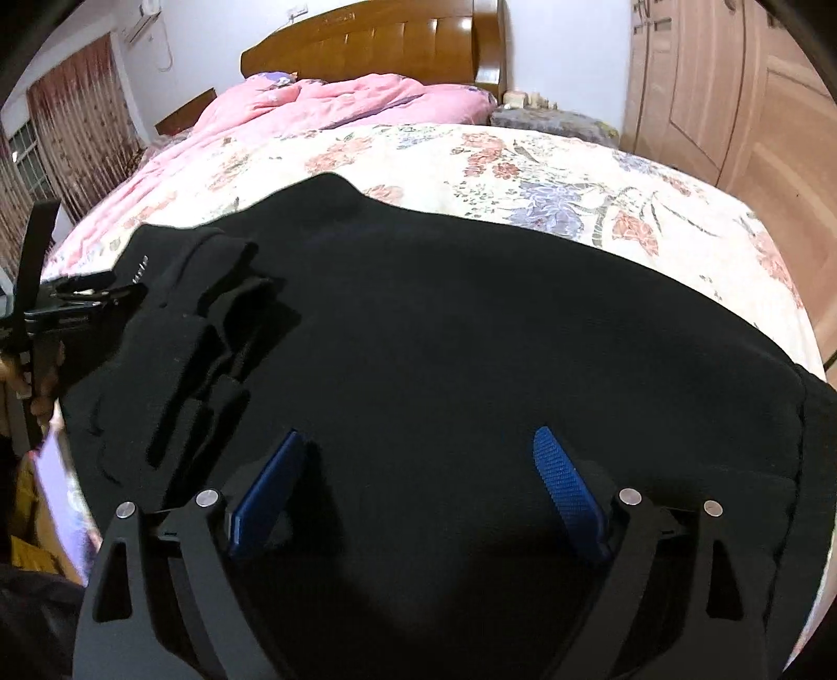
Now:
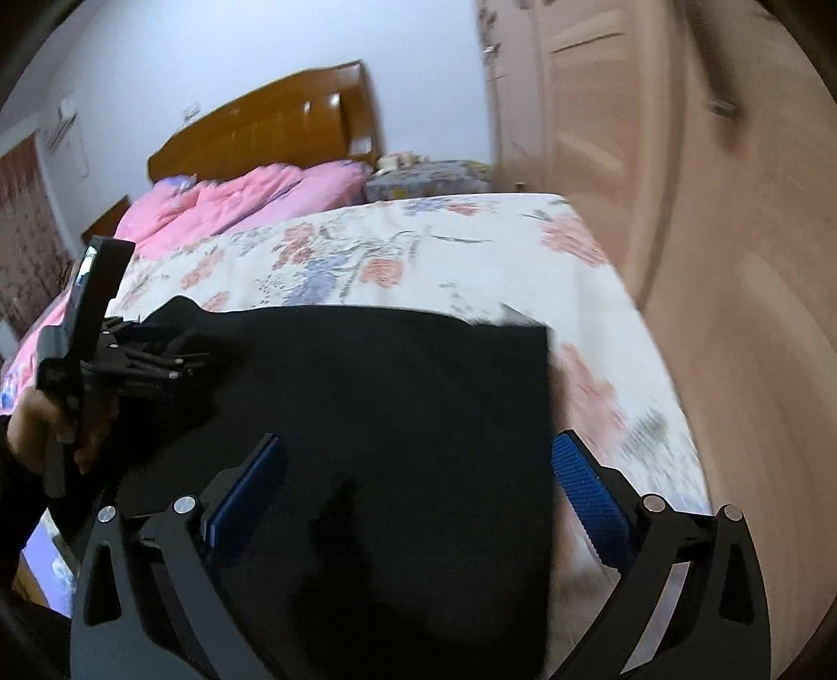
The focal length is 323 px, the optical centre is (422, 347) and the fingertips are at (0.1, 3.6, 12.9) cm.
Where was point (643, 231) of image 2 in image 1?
out of view
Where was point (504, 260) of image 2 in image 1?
[740, 269]
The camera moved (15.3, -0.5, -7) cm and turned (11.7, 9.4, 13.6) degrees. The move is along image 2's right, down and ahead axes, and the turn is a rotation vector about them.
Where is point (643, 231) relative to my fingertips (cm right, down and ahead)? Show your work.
Same point in image 1: out of view, so can't triangulate
Depth by eye ≈ 20.7 cm
Right of the camera ≈ 18.1 cm
Down from the camera ≈ -9.5 cm
Offset = (right, down, depth) − fingertips = (18.1, -9.5, 20.7) − (0.1, 3.6, 12.9) = (18.0, -13.1, 7.8) cm
Between the fingers? no
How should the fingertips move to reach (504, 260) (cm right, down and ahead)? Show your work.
Same point in image 1: (740, 269)
Lens distortion: too large to triangulate
Depth by eye ≈ 30.8 cm
Right of the camera ≈ 8.2 cm
Down from the camera ≈ -8.7 cm
Offset = (right, down, depth) − fingertips = (8.2, -8.7, 30.8) − (0.1, 3.6, 12.9) = (8.1, -12.3, 17.9) cm
Between the fingers? no
